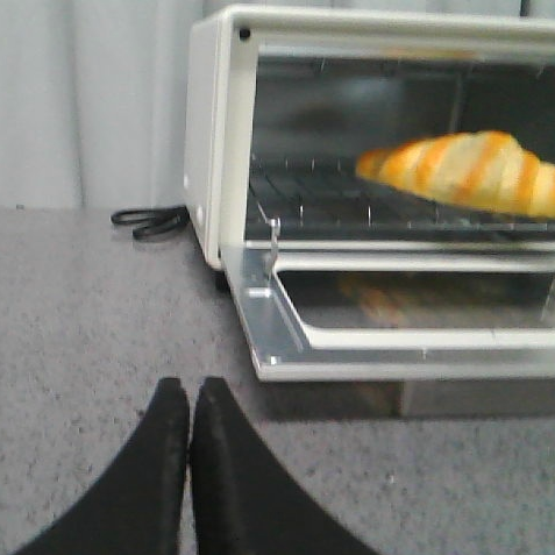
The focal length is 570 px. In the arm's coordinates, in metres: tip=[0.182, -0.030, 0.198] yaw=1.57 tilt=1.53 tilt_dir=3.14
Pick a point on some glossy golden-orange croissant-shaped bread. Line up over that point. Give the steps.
Glossy golden-orange croissant-shaped bread: pixel (481, 171)
Where the gripper would land: below the picture
Gap right in the picture ≈ 0.200 m
Gap up in the picture ≈ 0.286 m
Picture right, in the arm's axes = (cos(yaw), sin(yaw)) = (cos(1.57), sin(1.57)) = (0.001, 1.000)
Picture up, in the arm's axes = (-sin(yaw), cos(yaw)) = (-1.000, 0.001)
Move = gap right * picture right + gap up * picture up = 0.200 * (0.001, 1.000) + 0.286 * (-1.000, 0.001) = (-0.286, 0.200) m
Target = tip + move = (0.182, -0.030) + (-0.286, 0.200) = (-0.104, 0.170) m
Distance to move = sqrt((-0.286)^2 + 0.200^2) = 0.349 m
Lined up before moving (within 0.02 m)? 0.349 >= 0.02, so no
